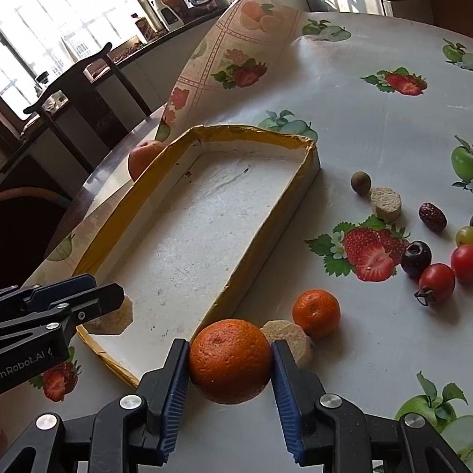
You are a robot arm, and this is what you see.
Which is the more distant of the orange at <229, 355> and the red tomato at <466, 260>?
red tomato
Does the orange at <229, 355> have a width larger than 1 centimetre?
Yes
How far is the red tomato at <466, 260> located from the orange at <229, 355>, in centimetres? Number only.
19.8
